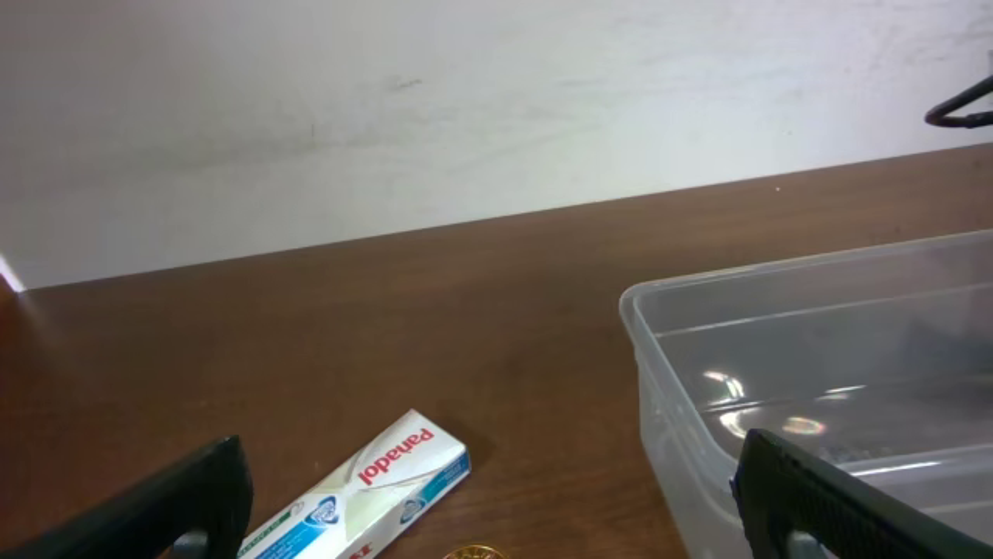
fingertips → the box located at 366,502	0.190 m.
